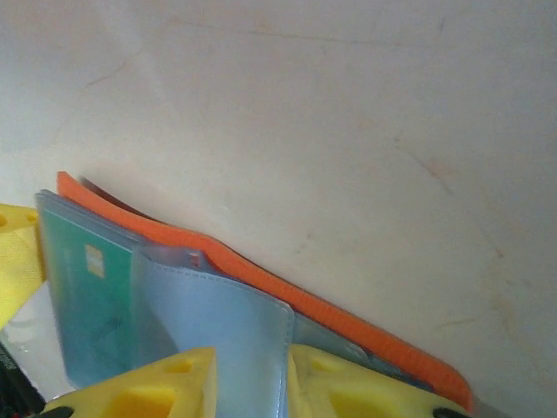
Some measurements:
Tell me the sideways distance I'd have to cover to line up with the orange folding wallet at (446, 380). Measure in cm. right by 3.7 cm
